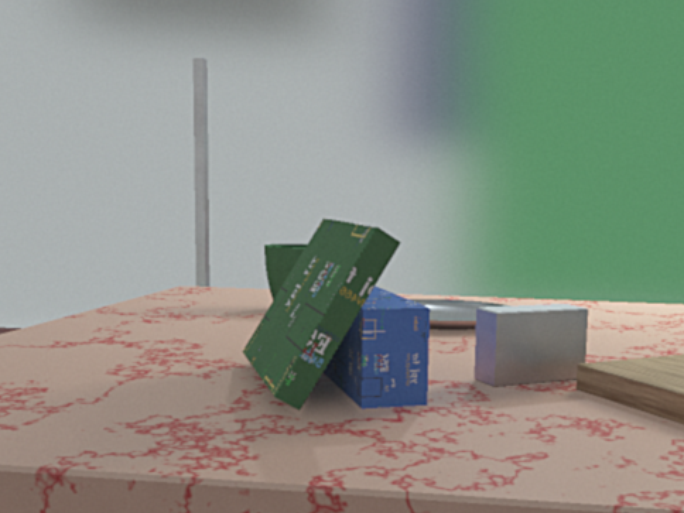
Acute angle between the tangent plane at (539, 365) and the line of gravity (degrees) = 0
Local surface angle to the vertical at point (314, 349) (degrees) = 1
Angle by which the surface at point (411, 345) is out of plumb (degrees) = 0
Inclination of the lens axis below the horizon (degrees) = 4
